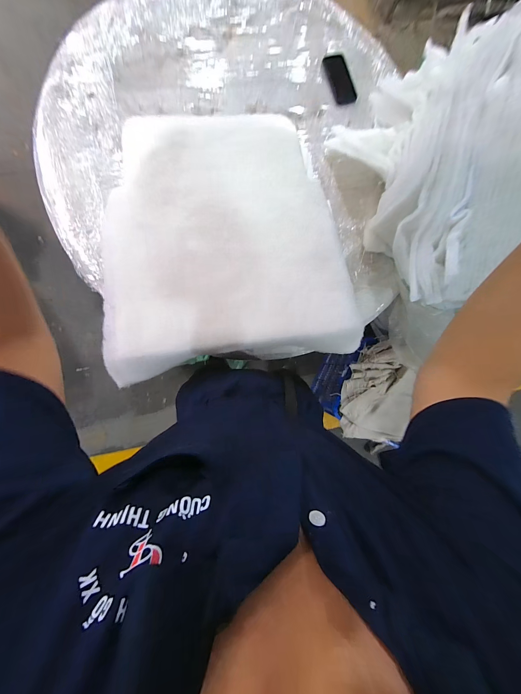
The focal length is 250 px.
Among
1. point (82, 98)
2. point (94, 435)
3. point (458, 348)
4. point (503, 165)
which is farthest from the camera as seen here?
point (94, 435)

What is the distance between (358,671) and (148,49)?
1.202 meters

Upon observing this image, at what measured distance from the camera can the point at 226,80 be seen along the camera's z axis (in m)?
0.734

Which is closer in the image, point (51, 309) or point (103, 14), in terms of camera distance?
point (103, 14)

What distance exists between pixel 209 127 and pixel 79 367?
1349 mm

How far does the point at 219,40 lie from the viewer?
2.403 feet

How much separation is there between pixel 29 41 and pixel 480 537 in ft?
8.935

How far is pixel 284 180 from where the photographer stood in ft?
1.908

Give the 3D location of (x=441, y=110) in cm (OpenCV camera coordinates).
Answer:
(39.2, -51.3, 54.5)

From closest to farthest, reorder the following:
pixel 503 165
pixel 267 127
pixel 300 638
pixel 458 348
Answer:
pixel 300 638 → pixel 458 348 → pixel 503 165 → pixel 267 127

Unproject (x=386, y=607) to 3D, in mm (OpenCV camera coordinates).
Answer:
(74, 153, 147)

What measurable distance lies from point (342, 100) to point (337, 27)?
0.222 metres

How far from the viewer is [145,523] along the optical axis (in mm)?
178

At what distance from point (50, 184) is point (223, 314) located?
606mm

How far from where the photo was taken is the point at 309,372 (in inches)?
67.49

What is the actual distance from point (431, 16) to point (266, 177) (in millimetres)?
2367

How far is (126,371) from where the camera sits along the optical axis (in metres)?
0.547

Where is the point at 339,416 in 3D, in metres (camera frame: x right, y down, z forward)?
(0.361, 0.319, 1.156)

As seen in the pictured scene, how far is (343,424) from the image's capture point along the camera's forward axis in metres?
1.160

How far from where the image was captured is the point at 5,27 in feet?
4.445

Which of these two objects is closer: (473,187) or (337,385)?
(473,187)

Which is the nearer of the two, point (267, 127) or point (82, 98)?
point (267, 127)

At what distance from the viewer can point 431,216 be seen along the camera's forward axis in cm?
57.4
